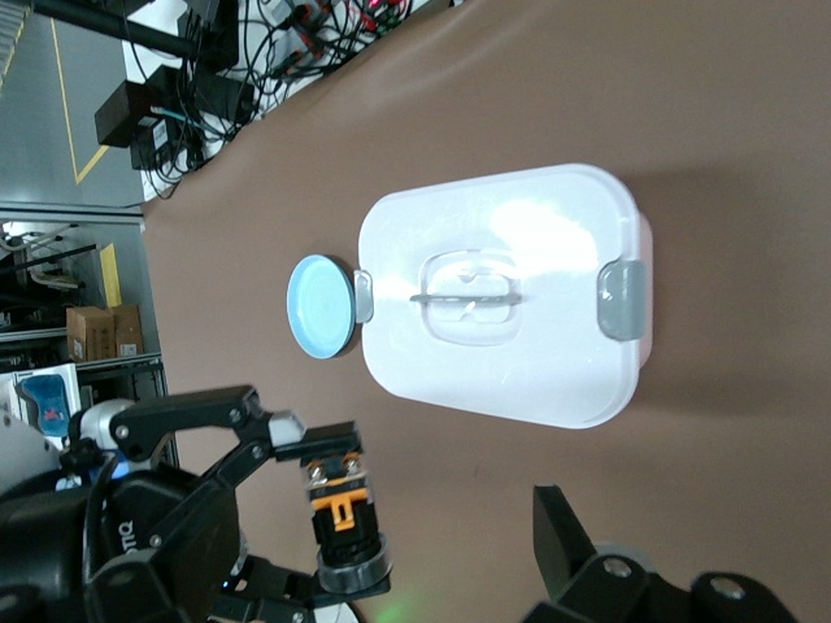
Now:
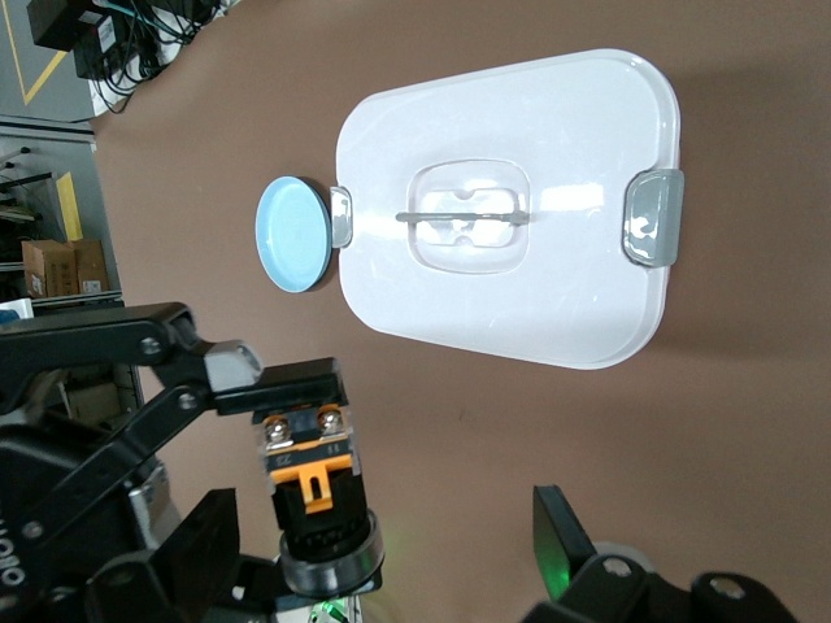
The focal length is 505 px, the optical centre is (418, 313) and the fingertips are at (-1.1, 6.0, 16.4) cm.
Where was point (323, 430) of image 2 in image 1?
[347, 471]
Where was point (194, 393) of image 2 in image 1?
[261, 447]
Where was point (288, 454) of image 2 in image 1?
[324, 489]
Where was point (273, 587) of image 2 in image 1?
[312, 589]
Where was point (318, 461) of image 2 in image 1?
[344, 493]
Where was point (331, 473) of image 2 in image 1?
[353, 502]
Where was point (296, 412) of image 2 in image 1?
[329, 459]
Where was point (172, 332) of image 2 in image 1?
[248, 406]
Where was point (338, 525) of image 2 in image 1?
[358, 540]
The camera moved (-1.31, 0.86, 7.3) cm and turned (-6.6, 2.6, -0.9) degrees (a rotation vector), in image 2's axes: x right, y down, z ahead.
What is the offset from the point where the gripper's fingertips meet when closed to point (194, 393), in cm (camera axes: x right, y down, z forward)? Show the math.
In image 1: (261, 447)
Lens distortion: small
Corrected for the turn = (261, 447) rotated by (6.6, -2.6, 0.9) degrees = (238, 385)
Parallax in x = 238 - 194 = 44 px
Pixels from centre = 238 - 418 = -180 px
Depth = (focal length × move right - pixels from centre × move ahead) / parallax = (505 × (-1.31) - (-180) × 7.3) / 44 = (-661.55 - (-1314)) / 44 = 652.45 / 44 = 14.8 cm
Right of the camera = (x - centre x) × depth / focal length = (194 - 418) × 14.8 / 505 = -6.6 cm
Down from the camera = (y - centre y) × depth / focal length = (393 - 313) × 14.8 / 505 = 2.3 cm
Offset = (right, down, depth) - fingertips = (-6.6, 2.3, 14.8) - (-1.1, 6.0, 16.4) = (-5.5, -3.7, -1.6) cm
Between the fingers? no
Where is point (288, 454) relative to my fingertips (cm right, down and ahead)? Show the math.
In image 1: (324, 489)
Lens distortion: small
Corrected for the turn = (324, 489) rotated by (6.6, -2.6, 0.9) degrees = (301, 426)
Parallax in y = 426 - 454 = -28 px
Pixels from centre = 426 - 313 = 113 px
Depth = (focal length × move down - pixels from centre × move ahead) / parallax = (505 × 0.86 - 113 × 7.3) / (-28) = (434.3 - 824.9) / (-28) = -390.6 / (-28) = 14.0 cm
Right of the camera = (x - centre x) × depth / focal length = (288 - 418) × 14.0 / 505 = -3.6 cm
Down from the camera = (y - centre y) × depth / focal length = (454 - 313) × 14.0 / 505 = 3.9 cm
Offset = (right, down, depth) - fingertips = (-3.6, 3.9, 14.0) - (-1.1, 6.0, 16.4) = (-2.5, -2.1, -2.4) cm
Between the fingers? no
